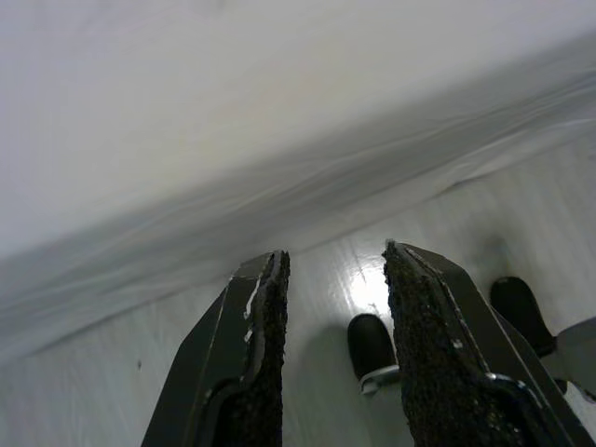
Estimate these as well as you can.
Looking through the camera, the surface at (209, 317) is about 7.5 centimeters away.
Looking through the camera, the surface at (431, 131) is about 25.5 centimeters away.
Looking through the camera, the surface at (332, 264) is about 65.9 centimeters away.
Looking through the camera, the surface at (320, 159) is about 23.4 centimeters away.
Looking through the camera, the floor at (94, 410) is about 65.7 centimeters away.
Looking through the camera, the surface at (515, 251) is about 62.2 centimeters away.
